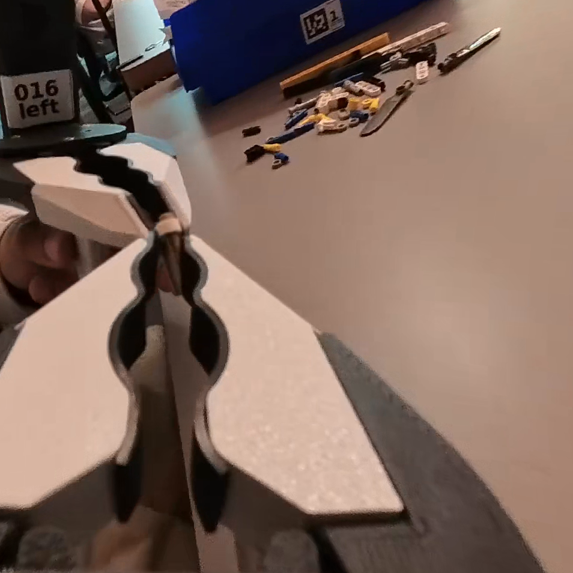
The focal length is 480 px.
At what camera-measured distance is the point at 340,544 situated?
64 mm

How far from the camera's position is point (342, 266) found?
27.2cm

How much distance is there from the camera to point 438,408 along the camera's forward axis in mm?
199

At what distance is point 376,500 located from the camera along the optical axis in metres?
0.070

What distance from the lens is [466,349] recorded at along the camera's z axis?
0.215m

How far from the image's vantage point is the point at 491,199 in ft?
0.911
